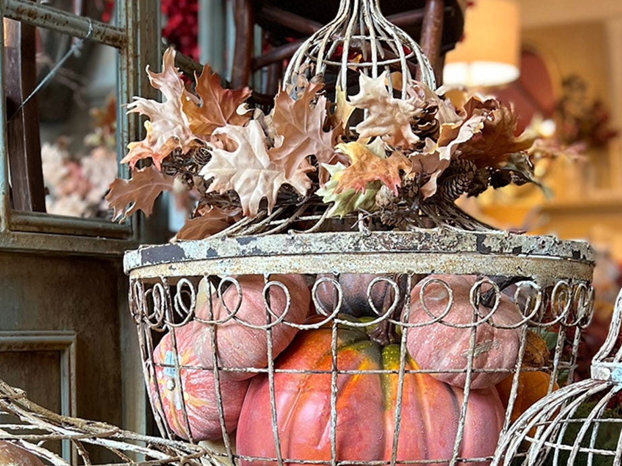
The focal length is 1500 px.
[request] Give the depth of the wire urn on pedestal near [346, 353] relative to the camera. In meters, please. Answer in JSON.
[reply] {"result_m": 1.3}
